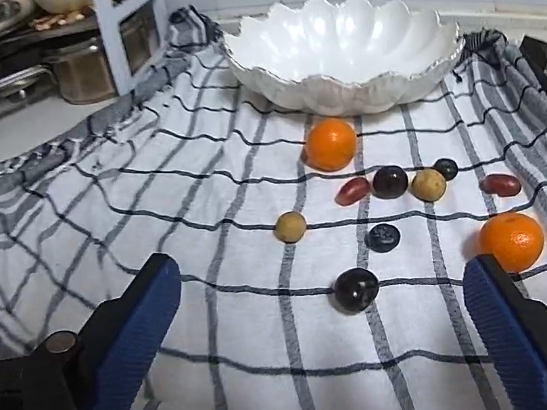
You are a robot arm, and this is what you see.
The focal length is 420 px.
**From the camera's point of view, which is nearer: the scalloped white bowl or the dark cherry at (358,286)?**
Should be the dark cherry.

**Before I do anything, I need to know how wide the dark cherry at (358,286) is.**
About 28 mm, judging by the image.

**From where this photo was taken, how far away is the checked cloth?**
About 205 mm from the camera.

